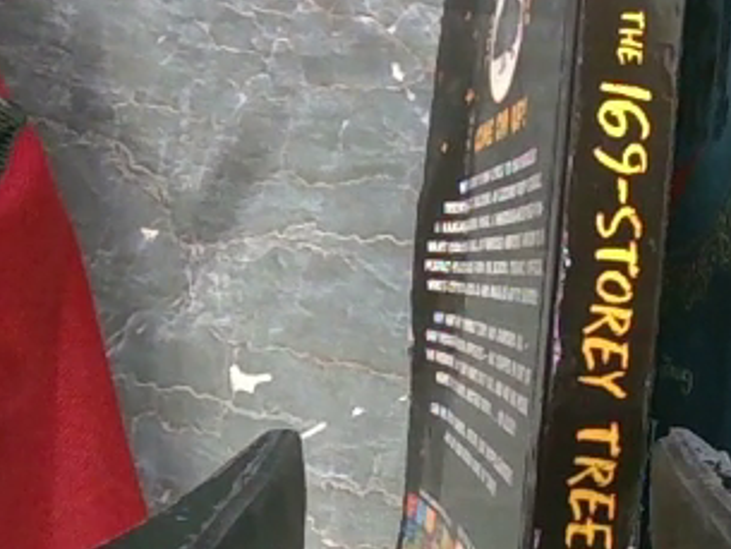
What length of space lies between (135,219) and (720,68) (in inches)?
6.27

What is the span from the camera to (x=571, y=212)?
0.153m

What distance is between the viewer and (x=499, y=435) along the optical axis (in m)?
0.180

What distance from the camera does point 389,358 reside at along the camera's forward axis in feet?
0.928

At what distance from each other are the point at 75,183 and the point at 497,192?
0.130m

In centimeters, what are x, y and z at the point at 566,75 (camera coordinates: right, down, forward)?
(3.1, -3.0, 15.7)

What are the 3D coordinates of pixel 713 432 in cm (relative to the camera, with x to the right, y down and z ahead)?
(6.3, 2.8, 17.9)

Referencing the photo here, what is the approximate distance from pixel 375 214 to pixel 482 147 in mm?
62

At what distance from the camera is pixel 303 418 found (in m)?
0.283

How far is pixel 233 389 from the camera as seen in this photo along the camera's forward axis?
11.17 inches

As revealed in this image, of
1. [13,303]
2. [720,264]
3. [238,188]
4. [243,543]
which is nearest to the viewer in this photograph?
[243,543]

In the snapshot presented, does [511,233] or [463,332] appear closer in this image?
[511,233]

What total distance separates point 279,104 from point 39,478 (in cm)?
11.6

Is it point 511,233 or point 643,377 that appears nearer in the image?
point 643,377

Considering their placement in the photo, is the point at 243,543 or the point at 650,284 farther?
the point at 650,284

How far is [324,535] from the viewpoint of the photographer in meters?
0.283

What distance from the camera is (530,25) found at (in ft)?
0.614

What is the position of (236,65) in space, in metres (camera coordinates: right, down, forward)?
(-0.033, -0.055, 0.284)

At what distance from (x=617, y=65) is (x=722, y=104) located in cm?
4.7

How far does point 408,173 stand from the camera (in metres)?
0.283

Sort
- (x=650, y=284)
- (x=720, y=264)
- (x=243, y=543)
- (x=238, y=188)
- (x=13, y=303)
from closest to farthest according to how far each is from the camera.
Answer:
(x=243, y=543) → (x=650, y=284) → (x=720, y=264) → (x=13, y=303) → (x=238, y=188)

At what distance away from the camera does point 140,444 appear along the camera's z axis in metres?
0.284

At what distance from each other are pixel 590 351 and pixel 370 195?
5.41 inches
